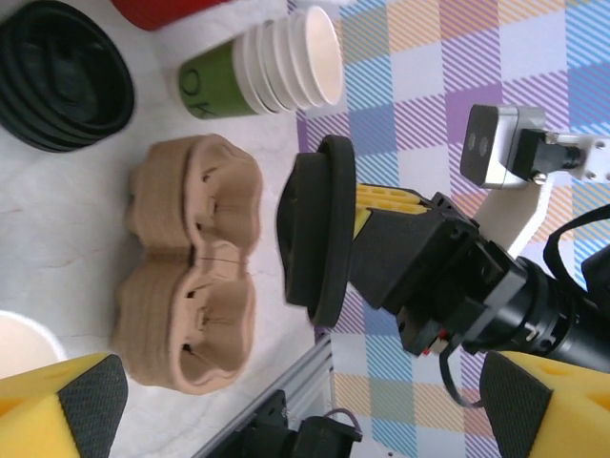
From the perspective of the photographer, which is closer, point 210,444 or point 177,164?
point 177,164

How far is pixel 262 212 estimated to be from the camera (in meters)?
0.568

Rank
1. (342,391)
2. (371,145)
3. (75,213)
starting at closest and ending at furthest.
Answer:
(75,213) → (371,145) → (342,391)

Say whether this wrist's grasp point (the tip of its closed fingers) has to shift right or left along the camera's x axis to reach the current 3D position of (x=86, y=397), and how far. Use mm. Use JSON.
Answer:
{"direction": "left", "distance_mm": 45}

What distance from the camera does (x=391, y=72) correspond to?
2.237 ft

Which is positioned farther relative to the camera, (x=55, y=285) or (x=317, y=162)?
(x=55, y=285)

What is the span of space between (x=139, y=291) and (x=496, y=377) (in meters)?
0.267

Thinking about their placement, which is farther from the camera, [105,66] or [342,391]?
[342,391]

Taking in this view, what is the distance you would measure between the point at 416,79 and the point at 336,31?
7.23 inches

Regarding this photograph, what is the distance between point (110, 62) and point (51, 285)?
0.177 metres

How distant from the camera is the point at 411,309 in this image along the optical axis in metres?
0.202

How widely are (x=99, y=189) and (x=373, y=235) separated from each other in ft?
0.844

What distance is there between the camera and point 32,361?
0.606 ft

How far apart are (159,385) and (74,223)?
0.486 feet

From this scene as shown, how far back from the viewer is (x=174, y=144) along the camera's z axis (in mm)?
307

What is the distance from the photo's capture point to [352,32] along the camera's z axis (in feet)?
2.308

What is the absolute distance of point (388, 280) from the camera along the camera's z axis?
193 millimetres

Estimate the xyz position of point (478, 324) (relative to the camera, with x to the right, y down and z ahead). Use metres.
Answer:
(0.085, 0.045, 0.177)

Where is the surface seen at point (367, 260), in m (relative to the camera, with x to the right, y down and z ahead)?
(0.034, 0.015, 0.190)

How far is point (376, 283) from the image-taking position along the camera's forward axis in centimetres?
19.5

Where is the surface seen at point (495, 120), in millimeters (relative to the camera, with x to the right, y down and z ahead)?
(94, -53, 178)

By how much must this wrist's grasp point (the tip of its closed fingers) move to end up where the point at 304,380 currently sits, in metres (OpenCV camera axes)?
(0.008, 0.231, 0.572)

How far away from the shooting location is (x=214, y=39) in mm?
479

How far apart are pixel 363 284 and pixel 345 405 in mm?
687

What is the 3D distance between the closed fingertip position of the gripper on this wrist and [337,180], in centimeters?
7.6

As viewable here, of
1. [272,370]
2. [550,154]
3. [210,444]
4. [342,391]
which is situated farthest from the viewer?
[342,391]

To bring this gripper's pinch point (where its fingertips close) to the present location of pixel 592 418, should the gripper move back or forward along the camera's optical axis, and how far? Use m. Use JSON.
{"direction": "back", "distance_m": 0.033}
